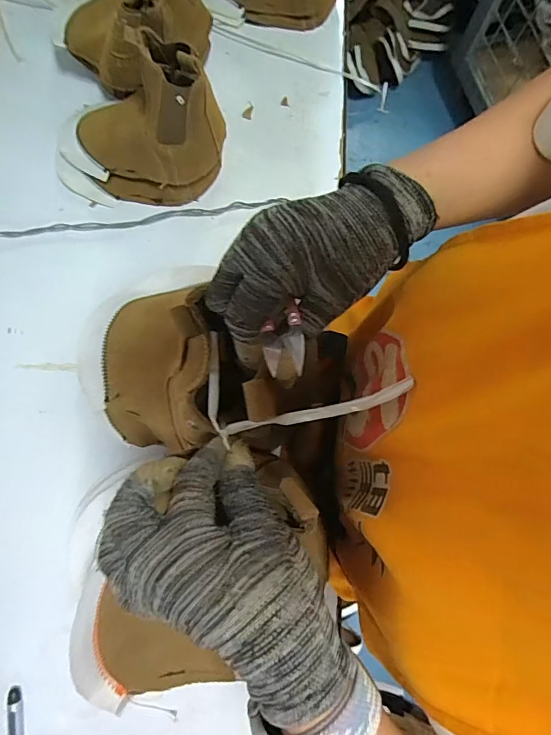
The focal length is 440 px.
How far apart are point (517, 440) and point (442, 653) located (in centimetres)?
10.3

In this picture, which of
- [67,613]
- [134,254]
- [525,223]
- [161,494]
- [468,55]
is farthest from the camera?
[468,55]

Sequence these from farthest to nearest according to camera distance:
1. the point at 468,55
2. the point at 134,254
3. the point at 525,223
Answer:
the point at 468,55, the point at 134,254, the point at 525,223

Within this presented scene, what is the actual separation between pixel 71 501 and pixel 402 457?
0.524 m

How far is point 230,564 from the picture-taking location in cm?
21.4

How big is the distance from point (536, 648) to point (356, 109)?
5.956 feet

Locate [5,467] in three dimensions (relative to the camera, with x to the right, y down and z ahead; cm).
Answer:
(-37.1, 13.7, 60.3)

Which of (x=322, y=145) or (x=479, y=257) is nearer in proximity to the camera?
(x=479, y=257)

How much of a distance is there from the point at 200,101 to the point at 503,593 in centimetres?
58.0

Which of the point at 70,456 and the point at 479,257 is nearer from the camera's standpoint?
the point at 479,257

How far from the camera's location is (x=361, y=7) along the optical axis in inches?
62.96

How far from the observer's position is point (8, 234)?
2.150ft

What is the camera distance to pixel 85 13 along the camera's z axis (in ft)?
2.136

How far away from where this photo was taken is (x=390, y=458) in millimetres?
256

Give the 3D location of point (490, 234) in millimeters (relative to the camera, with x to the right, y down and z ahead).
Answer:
(115, -72, 236)

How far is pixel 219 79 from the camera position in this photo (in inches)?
27.31

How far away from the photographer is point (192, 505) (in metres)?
0.228

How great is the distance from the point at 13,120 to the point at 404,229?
28.95 inches

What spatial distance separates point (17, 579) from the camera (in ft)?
1.902

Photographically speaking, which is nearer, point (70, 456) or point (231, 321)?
point (231, 321)

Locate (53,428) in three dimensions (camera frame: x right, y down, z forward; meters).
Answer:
(-0.308, 0.084, 0.607)

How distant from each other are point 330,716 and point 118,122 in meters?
0.701

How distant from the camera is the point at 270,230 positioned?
0.243 metres
